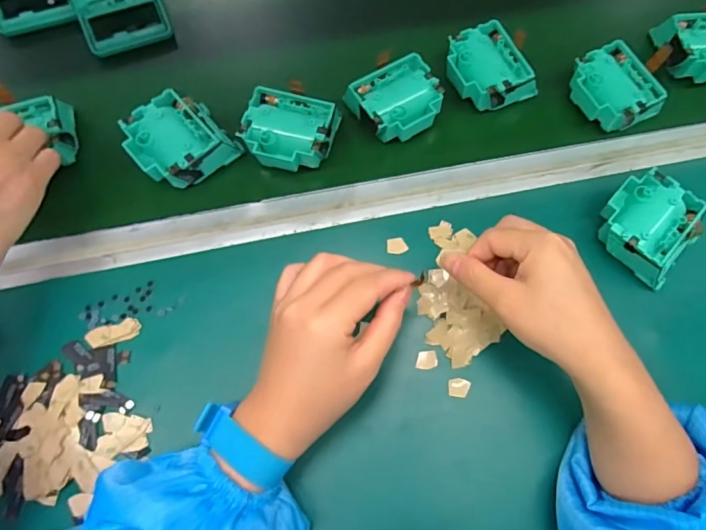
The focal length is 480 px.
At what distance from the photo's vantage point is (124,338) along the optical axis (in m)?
0.410

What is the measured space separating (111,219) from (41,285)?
2.99 inches

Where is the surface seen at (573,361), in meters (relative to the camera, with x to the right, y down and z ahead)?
(0.138, 0.060, 0.291)

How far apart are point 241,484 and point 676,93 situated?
53.6cm

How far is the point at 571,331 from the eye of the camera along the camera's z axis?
291 millimetres

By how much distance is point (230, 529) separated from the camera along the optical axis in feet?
0.945

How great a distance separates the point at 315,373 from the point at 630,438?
0.200m

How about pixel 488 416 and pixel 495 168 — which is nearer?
pixel 488 416

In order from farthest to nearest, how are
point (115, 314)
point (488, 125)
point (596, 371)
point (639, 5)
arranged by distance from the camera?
1. point (639, 5)
2. point (488, 125)
3. point (115, 314)
4. point (596, 371)

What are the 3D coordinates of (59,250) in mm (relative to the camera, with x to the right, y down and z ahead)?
(-246, -13, 434)

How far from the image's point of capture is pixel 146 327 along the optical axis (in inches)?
16.28

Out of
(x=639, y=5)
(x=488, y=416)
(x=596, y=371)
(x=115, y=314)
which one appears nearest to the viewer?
(x=596, y=371)

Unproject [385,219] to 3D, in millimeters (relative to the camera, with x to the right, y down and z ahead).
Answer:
(31, -42, 434)

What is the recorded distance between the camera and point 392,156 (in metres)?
0.475

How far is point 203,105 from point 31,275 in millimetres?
209

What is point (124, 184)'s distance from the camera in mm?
463

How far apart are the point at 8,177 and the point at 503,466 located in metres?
0.428

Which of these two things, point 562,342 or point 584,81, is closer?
point 562,342

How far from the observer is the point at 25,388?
399mm

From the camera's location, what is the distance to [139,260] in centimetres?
43.3

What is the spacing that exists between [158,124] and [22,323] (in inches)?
7.74

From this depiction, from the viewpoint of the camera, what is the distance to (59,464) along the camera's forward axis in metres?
0.378

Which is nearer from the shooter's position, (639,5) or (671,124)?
(671,124)
